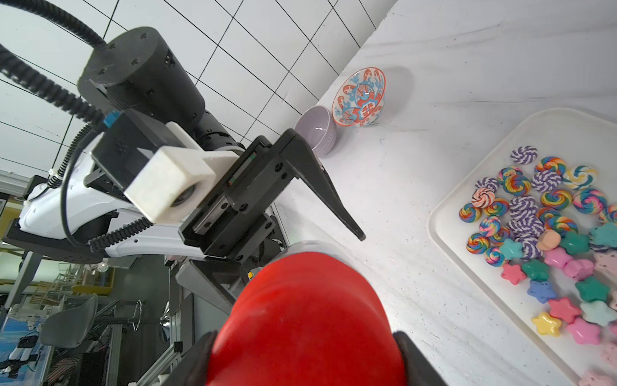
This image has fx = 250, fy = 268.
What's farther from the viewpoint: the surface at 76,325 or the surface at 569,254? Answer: the surface at 76,325
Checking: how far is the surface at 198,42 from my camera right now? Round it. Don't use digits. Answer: fifty-four centimetres
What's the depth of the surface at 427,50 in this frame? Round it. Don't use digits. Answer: fifty centimetres
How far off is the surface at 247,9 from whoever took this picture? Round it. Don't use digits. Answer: fifty-four centimetres
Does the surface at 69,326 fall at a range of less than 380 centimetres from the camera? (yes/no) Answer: yes
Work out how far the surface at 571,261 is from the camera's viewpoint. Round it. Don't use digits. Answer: twenty-seven centimetres
